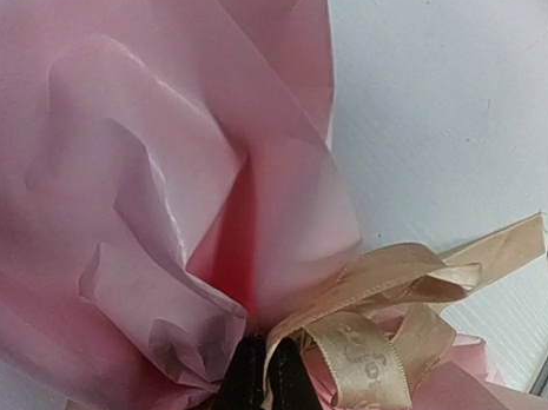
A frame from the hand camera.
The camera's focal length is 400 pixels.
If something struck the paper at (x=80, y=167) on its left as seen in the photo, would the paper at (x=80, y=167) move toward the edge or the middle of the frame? the middle
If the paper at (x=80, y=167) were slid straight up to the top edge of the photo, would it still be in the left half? yes
